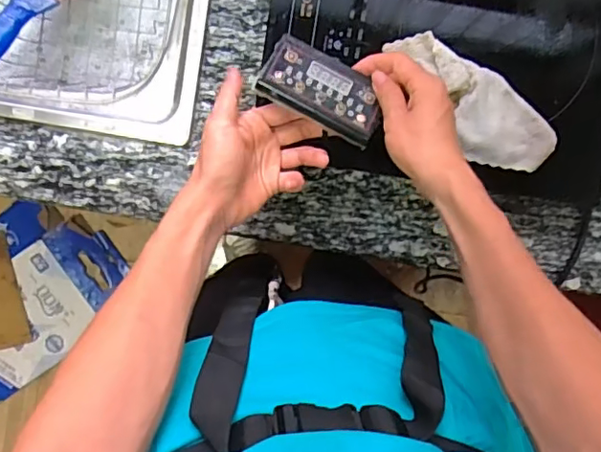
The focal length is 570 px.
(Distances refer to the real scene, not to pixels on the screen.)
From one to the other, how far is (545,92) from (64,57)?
1.866 ft

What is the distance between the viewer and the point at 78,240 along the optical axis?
136.4 centimetres

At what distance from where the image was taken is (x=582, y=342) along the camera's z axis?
34.6 cm

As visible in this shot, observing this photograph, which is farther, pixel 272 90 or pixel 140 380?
pixel 272 90

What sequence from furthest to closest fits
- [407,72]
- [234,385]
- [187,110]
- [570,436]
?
1. [187,110]
2. [407,72]
3. [234,385]
4. [570,436]

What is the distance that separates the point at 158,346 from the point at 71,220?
106.0 centimetres

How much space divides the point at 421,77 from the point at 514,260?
177mm

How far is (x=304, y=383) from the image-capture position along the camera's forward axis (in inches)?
16.48

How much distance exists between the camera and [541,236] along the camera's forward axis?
63.0 centimetres

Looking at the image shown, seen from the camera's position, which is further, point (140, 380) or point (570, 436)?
point (140, 380)

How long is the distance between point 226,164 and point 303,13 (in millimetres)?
184

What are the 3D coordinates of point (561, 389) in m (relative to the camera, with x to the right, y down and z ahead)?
(0.155, 0.097, 0.340)

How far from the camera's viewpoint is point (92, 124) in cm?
61.6

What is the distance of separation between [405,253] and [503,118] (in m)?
0.176

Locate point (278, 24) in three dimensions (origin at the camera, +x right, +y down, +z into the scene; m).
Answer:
(-0.022, -0.194, 0.551)

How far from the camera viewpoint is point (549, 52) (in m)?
0.552

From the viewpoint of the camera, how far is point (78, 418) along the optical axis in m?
0.339

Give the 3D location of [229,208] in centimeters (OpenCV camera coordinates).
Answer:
(-6.1, -1.5, 48.6)

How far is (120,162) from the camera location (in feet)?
2.033

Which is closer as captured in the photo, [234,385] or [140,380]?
[140,380]

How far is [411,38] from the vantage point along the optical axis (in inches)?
21.52

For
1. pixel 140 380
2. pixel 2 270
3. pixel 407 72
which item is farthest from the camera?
pixel 2 270

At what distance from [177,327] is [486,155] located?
1.094 feet
